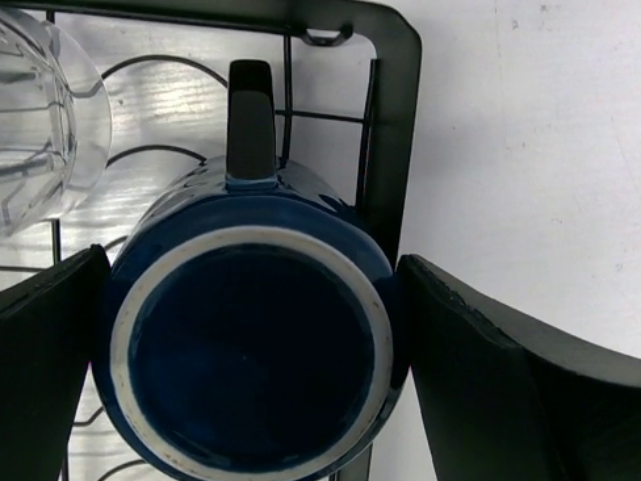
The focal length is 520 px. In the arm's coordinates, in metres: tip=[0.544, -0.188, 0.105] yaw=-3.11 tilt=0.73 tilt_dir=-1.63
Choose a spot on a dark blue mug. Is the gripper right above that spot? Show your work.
Dark blue mug: pixel (252, 363)
Where the gripper would land: (252, 262)
Offset right in the picture ≈ -0.001 m
Offset up in the picture ≈ -0.019 m
Picture right, in the arm's axes = (cos(yaw), sin(yaw)) = (cos(-3.11), sin(-3.11)) = (-1.000, -0.032)
Picture up, in the arm's axes = (-sin(yaw), cos(yaw)) = (0.032, -1.000)
Move = offset right × picture right + offset up × picture up = -0.001 × (-1.000, -0.032) + (-0.019) × (0.032, -1.000) = (0.000, 0.019) m
New position = tip + move = (0.544, -0.188) + (0.000, 0.019) = (0.544, -0.169) m
Length of the move = √(0.000² + 0.019²) = 0.019 m
Lined up (within 0.02 m)? 0.019 < 0.02, so yes
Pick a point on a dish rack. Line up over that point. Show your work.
Dish rack: pixel (162, 40)
Where the gripper would land: (252, 262)
Offset right in the picture ≈ -0.033 m
Offset up in the picture ≈ 0.070 m
Picture right, in the arm's axes = (cos(yaw), sin(yaw)) = (cos(-3.11), sin(-3.11)) = (-1.000, -0.032)
Picture up, in the arm's axes = (-sin(yaw), cos(yaw)) = (0.032, -1.000)
Move = offset right × picture right + offset up × picture up = -0.033 × (-1.000, -0.032) + 0.070 × (0.032, -1.000) = (0.035, -0.069) m
New position = tip + move = (0.544, -0.188) + (0.035, -0.069) = (0.579, -0.257) m
Length of the move = √(0.035² + (-0.069)²) = 0.077 m
Lined up before moving (within 0.02 m)? 0.077 ≥ 0.02, so no
